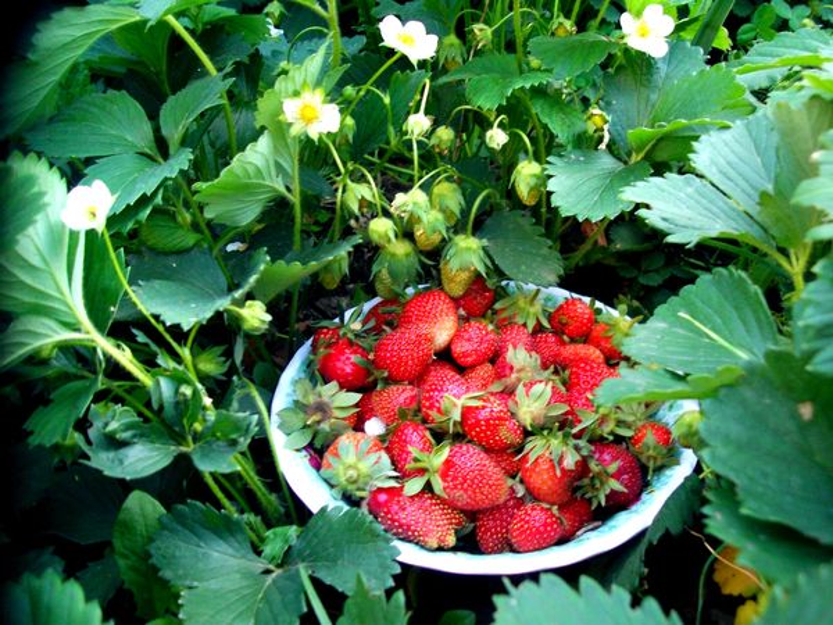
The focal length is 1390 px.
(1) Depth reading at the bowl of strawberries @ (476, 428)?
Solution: 59.1 centimetres.
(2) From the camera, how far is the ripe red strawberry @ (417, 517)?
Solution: Approximately 57.3 centimetres.
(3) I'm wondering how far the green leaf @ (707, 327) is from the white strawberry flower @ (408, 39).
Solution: It comes to 21.3 centimetres.
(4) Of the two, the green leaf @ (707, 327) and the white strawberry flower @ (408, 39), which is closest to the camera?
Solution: I'd say the green leaf.
